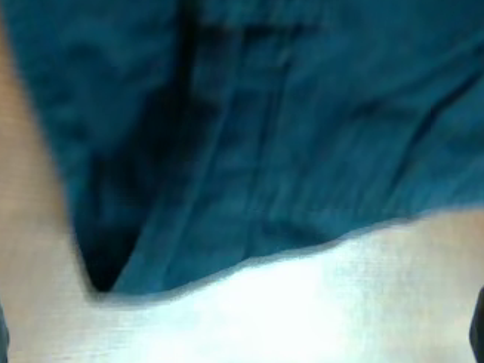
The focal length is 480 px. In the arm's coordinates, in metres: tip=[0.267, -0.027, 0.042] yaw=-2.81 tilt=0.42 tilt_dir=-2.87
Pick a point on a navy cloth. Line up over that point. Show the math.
Navy cloth: at (332, 54)
Where the gripper would land: (163, 181)
Error right in the picture ≈ 0.055 m
Error up in the picture ≈ 0.031 m
Picture right, in the arm's axes = (cos(yaw), sin(yaw)) = (cos(-2.81), sin(-2.81)) = (-0.946, -0.326)
Picture up, in the arm's axes = (-sin(yaw), cos(yaw)) = (0.326, -0.946)
Move = error right × picture right + error up × picture up = 0.055 × (-0.946, -0.326) + 0.031 × (0.326, -0.946) = (-0.042, -0.047) m
Target = tip + move = (0.267, -0.027) + (-0.042, -0.047) = (0.225, -0.074) m
Distance to move = √((-0.042)² + (-0.047)²) = 0.063 m
Lined up to begin with (within 0.02 m)? 0.063 ≥ 0.02, so no
